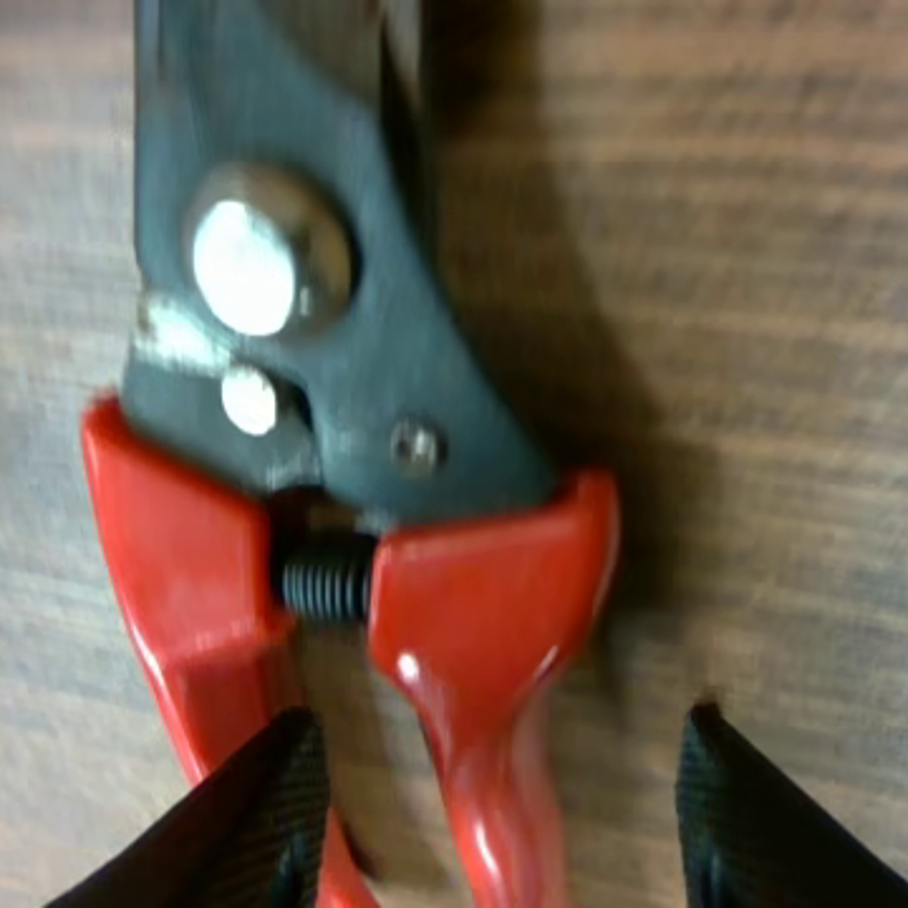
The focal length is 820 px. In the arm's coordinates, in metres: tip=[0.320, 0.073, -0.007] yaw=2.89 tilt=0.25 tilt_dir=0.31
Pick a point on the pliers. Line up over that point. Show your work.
Pliers: at (301, 382)
Going straight down, the gripper lands at: (502, 751)
Gap right in the image ~ -0.017 m
Gap up in the image ~ 0.047 m
Image right, in the arm's axes = (cos(yaw), sin(yaw)) = (cos(2.89), sin(2.89)) = (-0.969, 0.249)
Image up, in the arm's axes = (-sin(yaw), cos(yaw)) = (-0.249, -0.969)
Move = gap right * image right + gap up * image up = -0.017 * (-0.969, 0.249) + 0.047 * (-0.249, -0.969) = (0.005, -0.050) m
Target = tip + move = (0.320, 0.073) + (0.005, -0.050) = (0.325, 0.023) m
Distance to move = sqrt(0.005**2 + (-0.050)**2) = 0.050 m
Already lined up (within 0.02 m)? 0.050 >= 0.02, so no
